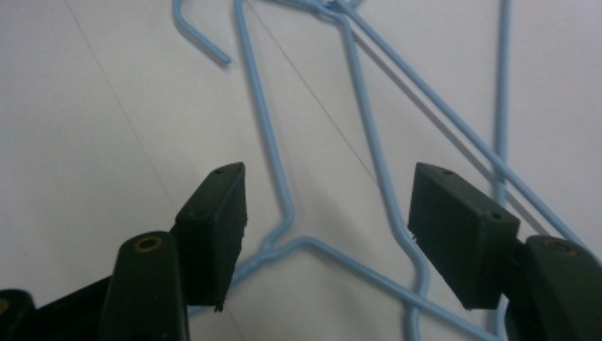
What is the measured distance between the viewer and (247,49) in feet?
0.567

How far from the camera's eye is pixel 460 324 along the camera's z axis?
14.0 cm

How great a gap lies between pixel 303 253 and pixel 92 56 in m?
0.155

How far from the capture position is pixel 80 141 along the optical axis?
0.505 feet

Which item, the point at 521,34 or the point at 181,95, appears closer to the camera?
the point at 181,95

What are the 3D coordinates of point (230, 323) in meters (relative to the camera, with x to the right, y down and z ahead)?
(-0.030, 0.067, 0.135)

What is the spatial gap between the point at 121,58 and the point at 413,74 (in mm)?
163

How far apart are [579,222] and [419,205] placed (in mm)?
127

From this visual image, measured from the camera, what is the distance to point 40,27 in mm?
170

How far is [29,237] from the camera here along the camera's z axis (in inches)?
5.50

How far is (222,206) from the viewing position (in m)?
0.075

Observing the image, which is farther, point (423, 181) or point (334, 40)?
point (334, 40)

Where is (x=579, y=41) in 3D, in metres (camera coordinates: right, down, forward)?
(0.176, -0.081, 0.193)

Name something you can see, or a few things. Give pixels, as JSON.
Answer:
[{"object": "hanger wires", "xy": [270, 142]}]

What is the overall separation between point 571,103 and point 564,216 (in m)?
0.070

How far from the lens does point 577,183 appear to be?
16.5 cm

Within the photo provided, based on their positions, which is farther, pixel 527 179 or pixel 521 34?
pixel 521 34

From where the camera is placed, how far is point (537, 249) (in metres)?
0.064
